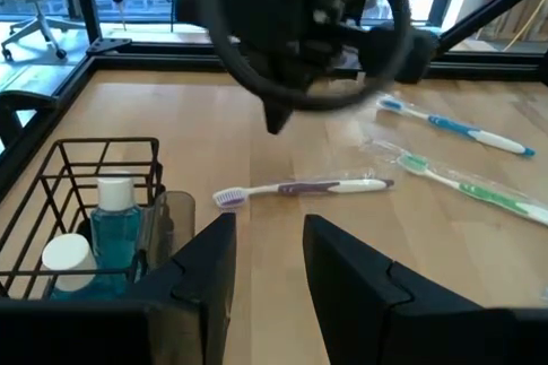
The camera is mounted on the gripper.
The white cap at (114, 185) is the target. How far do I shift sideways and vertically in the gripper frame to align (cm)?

Left by 8.6 cm and down by 3.5 cm.

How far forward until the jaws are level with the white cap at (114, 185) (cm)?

11.5 cm.

